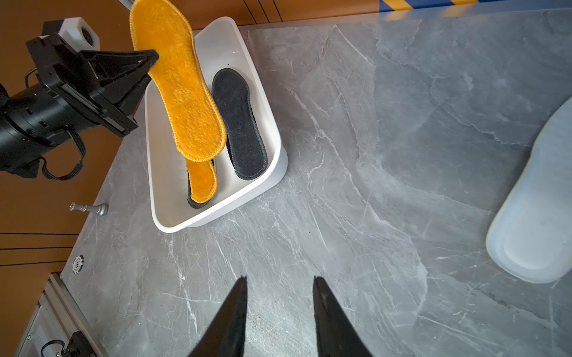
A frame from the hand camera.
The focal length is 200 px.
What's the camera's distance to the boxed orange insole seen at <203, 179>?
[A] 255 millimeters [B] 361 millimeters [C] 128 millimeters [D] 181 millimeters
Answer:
B
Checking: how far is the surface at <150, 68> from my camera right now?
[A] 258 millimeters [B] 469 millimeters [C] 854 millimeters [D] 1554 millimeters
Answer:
A
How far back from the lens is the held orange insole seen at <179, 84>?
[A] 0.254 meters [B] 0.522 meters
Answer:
A
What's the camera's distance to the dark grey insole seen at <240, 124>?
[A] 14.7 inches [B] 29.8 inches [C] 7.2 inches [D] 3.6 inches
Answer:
A
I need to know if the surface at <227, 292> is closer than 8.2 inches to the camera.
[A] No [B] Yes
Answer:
A
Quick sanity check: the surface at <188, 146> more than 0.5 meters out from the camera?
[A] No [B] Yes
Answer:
A
